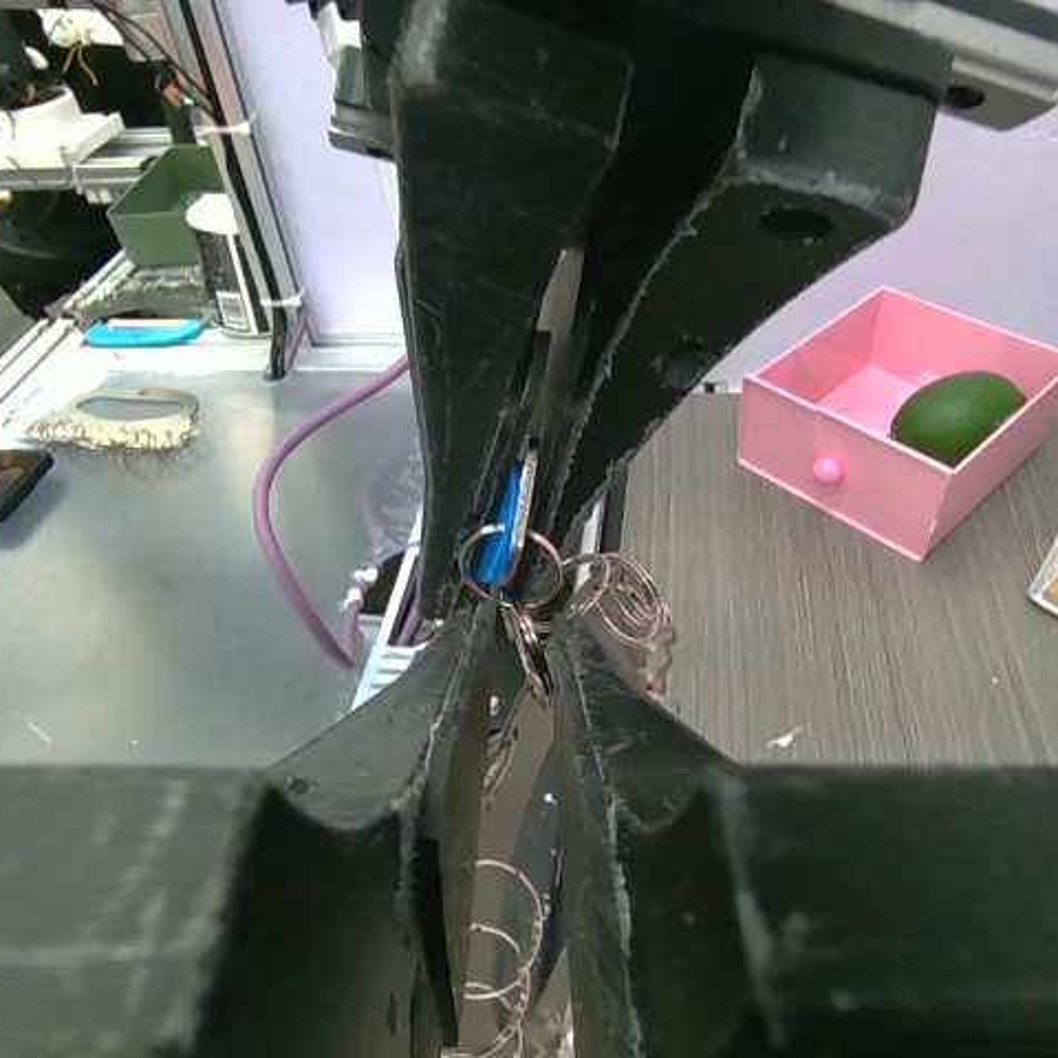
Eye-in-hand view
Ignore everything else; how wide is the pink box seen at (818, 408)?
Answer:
Approx. 16.7 cm
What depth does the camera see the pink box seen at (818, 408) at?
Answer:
Approx. 54.2 cm
